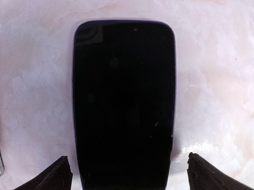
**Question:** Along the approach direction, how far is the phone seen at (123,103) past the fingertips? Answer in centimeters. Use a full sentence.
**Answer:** The phone seen at (123,103) lies ahead of the gripper tips, along the gripper axis, by 2.2 centimeters.

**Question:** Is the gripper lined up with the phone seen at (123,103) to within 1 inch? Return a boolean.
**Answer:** false

